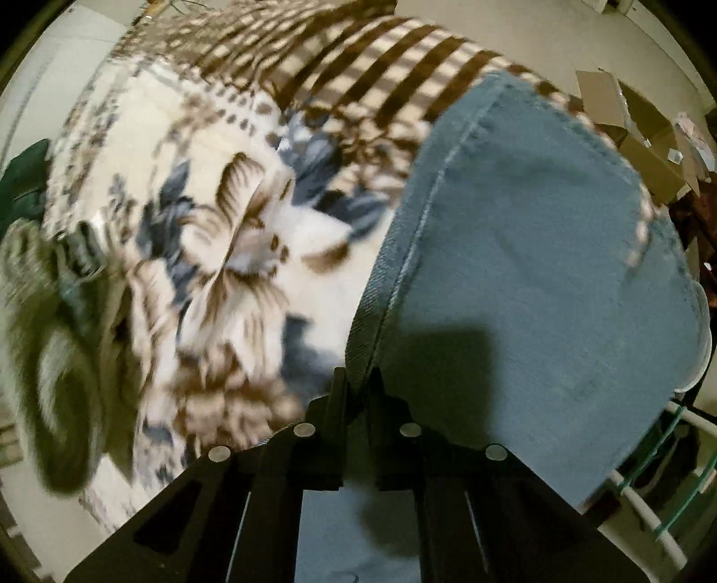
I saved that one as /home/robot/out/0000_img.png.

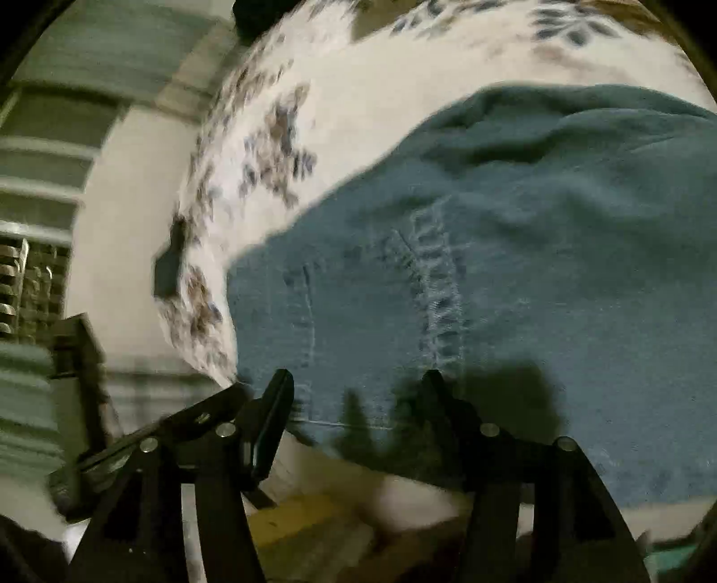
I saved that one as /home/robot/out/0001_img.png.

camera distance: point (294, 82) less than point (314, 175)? No
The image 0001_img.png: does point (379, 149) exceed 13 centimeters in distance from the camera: Yes
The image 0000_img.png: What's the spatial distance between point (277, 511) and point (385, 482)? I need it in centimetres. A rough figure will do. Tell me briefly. Approximately 3 centimeters.
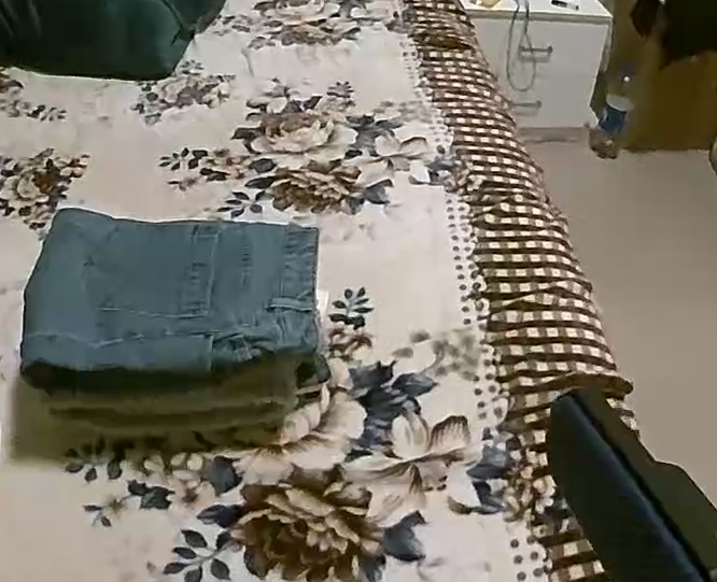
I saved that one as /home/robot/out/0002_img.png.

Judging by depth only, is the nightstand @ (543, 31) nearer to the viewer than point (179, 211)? No
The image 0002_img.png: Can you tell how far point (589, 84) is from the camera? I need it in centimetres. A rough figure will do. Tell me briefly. About 186 centimeters.
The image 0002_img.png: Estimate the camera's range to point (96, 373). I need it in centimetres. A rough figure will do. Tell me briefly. Maybe 62 centimeters.
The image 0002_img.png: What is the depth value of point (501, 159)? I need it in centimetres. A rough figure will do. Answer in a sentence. The depth is 114 centimeters.
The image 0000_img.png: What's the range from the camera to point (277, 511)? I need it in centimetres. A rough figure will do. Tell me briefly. 5 centimeters.
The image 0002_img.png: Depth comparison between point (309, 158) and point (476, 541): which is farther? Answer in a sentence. It would be point (309, 158).
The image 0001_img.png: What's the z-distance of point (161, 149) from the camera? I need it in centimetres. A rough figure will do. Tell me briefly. Around 97 centimeters.
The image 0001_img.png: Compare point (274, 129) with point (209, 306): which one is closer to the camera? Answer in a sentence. Point (274, 129) is in front.
